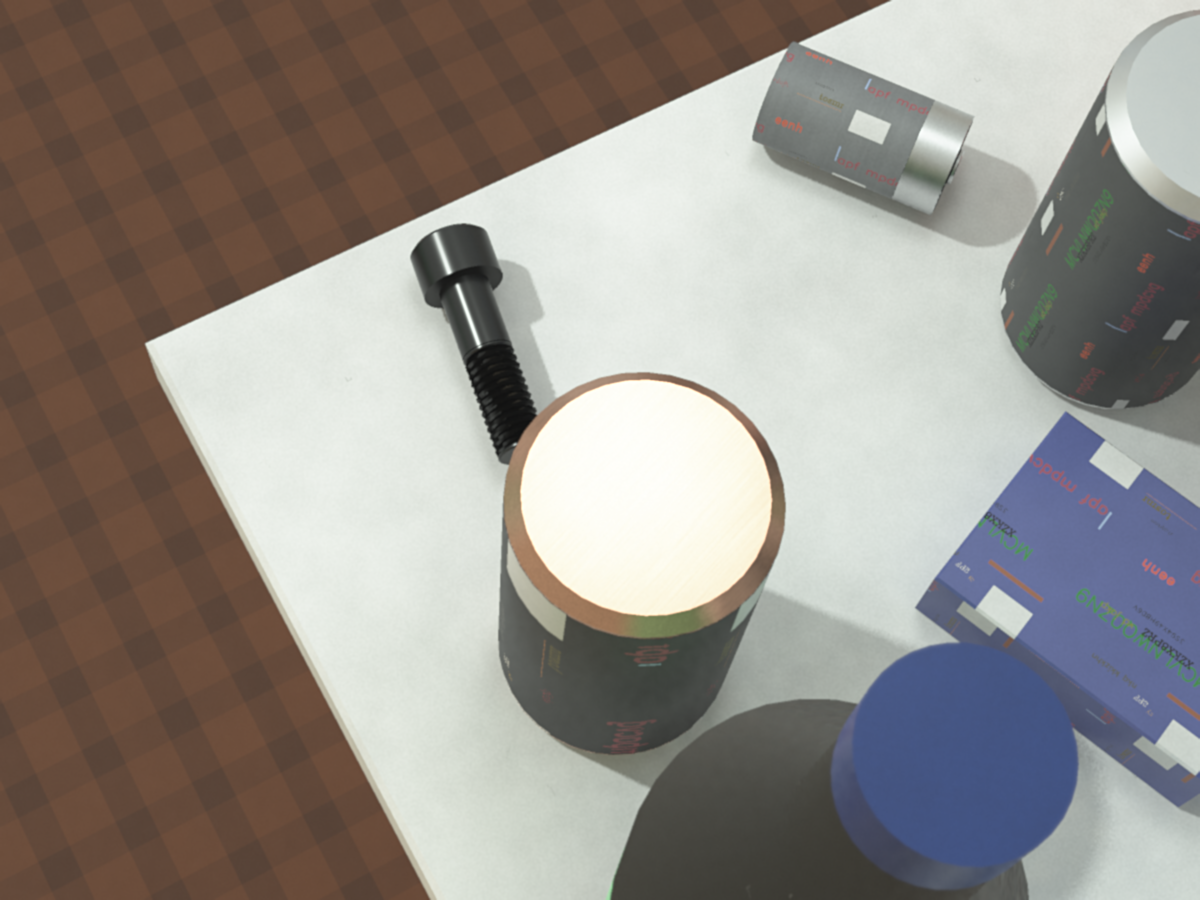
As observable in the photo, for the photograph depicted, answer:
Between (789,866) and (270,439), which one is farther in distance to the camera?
(270,439)

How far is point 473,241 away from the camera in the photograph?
1.975 feet

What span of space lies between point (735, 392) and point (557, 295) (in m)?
0.062

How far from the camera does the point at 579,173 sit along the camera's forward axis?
0.639 m

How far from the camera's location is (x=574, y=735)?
21.80 inches

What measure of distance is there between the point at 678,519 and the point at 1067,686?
0.153 m

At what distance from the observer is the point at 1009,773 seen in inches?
10.46

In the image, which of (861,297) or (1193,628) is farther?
(861,297)

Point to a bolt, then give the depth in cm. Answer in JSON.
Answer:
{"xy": [477, 326], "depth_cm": 59.5}

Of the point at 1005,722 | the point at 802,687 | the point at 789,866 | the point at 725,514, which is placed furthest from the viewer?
the point at 802,687

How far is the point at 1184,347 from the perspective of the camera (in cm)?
57.5

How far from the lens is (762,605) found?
58.9cm

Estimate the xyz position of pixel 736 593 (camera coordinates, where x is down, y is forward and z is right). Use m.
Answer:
(0.033, 0.463, 0.031)

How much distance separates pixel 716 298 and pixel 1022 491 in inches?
4.47

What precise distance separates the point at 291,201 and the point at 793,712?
1.212 meters

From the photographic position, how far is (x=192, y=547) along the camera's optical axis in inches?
56.11

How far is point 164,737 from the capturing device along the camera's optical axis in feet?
4.508

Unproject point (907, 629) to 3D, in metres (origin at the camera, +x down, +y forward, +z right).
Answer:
(0.052, 0.589, 0.089)
